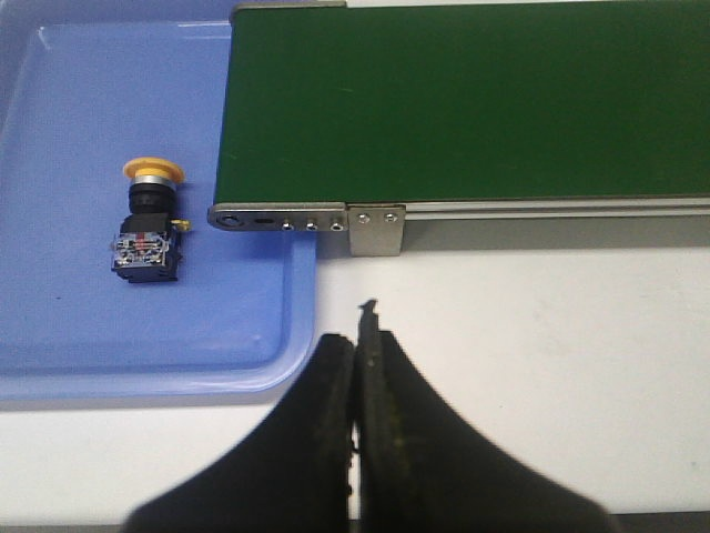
What depth would a depth sensor at the camera report for the surface at (515, 251)?
A. 0.372 m
B. 0.205 m
A
As seen in the photo, which lies farther from the camera: the surface at (62, 493) or the surface at (182, 234)?
A. the surface at (182, 234)
B. the surface at (62, 493)
A
The surface at (527, 184) closer than 0.2 m to the lens?
A. No
B. Yes
A
Compute the norm of the vector from the surface at (78, 364) to the surface at (62, 493).
A. 0.034 m
B. 0.073 m
B
Guess how far the surface at (625, 170) is from the lens.
A. 0.627 m
B. 0.311 m
C. 0.154 m
D. 1.264 m
B
In this photo, does the surface at (486, 305) lie less than 0.8 m from the point the shot was taken from?
A. No
B. Yes
B
How far does the camera sit from the surface at (78, 364)?
A. 0.339 m
B. 0.162 m
A
Judging from the image, how far is the surface at (527, 184) from the surface at (486, 305)?
A. 0.089 m
B. 0.387 m
C. 0.186 m
A
